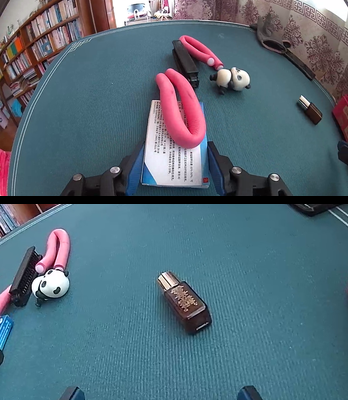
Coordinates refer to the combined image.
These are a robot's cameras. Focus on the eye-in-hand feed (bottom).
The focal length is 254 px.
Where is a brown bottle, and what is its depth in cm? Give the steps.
Pixel: (186, 304)
Edges: (171, 308), (195, 292)
Span in pixels = sqrt((195 - 171)^2 + (308 - 292)^2) = 29 px
True span: about 2.0 cm
Distance = focal length * true span / span in pixels = 254 * 2.0 / 29 = 17.5 cm
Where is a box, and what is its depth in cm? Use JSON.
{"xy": [1, 331], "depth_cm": 25.6}
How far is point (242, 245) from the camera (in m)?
0.221
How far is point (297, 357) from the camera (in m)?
0.140
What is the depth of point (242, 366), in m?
0.151
